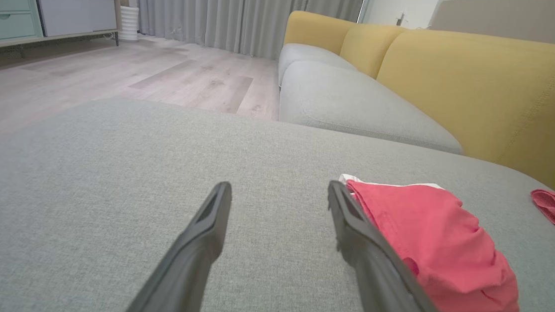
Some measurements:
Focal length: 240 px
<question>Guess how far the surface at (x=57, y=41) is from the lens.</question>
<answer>I'd say 2.203 metres.</answer>
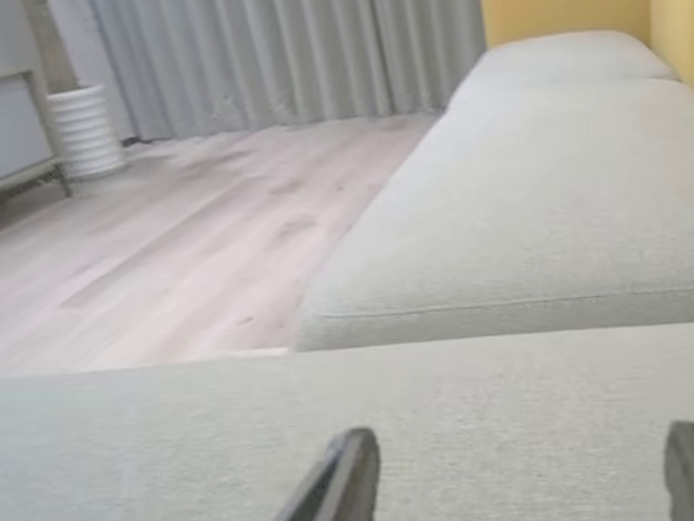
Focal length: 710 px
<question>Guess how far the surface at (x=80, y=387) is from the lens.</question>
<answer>I'd say 0.546 metres.</answer>
